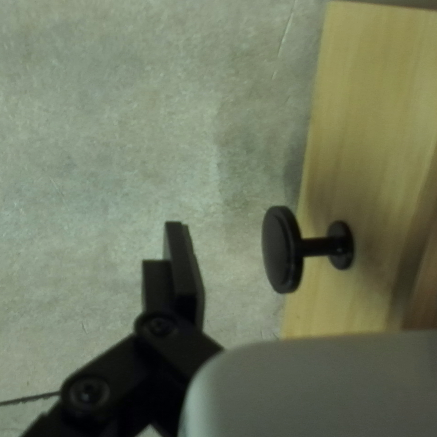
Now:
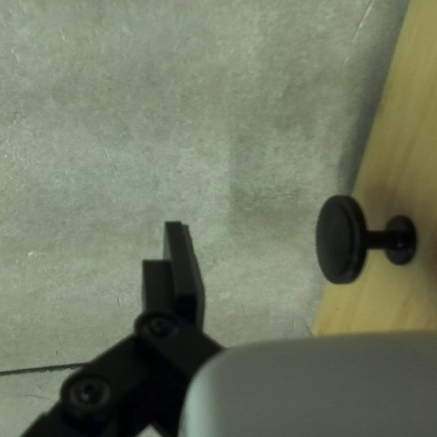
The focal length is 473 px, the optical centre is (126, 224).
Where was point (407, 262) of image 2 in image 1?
[348, 266]
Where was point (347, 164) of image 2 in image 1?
[291, 174]
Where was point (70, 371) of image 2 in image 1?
[44, 401]
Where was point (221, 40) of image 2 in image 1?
[150, 65]
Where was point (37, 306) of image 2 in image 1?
[3, 338]
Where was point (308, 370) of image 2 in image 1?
on the gripper
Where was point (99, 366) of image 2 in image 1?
on the gripper
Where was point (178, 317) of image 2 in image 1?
on the gripper
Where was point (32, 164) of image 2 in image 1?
out of view
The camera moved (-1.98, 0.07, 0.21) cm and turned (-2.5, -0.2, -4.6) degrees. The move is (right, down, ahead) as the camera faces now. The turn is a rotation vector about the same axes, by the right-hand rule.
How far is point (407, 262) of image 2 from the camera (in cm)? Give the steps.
In image 1: (348, 266)
Lens distortion: small
With the camera's turn undone = (348, 266) rotated by (2.5, 0.2, 4.6) degrees = (346, 263)
Shift in x = 346 − 407 = -61 px
Pixels from centre = 346 − 126 = 220 px
Depth = (focal length × move right − pixels from centre × move ahead) / shift = (473 × (-1.98) − 220 × 0.21) / (-61) = (-936.54 − 46.2) / (-61) = -982.74 / (-61) = 16.1 cm
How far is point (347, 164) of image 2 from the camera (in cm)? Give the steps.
In image 1: (291, 174)
Lens distortion: small
With the camera's turn undone = (291, 174) rotated by (2.5, 0.2, 4.6) degrees = (298, 167)
Shift in x = 298 − 347 = -49 px
Pixels from centre = 298 − 126 = 172 px
Depth = (focal length × move right − pixels from centre × move ahead) / shift = (473 × (-1.98) − 172 × 0.21) / (-49) = (-936.54 − 36.12) / (-49) = -972.66 / (-49) = 19.9 cm
